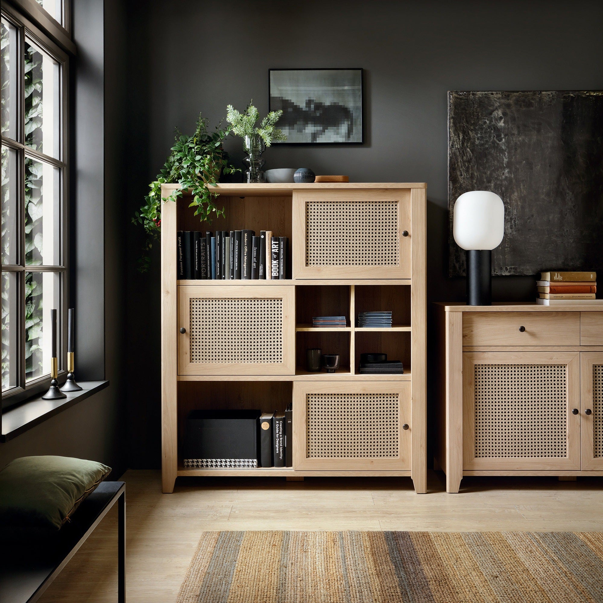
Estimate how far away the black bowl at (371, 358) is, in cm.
273.6
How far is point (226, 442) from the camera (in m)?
2.678
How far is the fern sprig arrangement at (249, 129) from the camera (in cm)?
269.3
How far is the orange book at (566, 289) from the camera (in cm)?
267.4
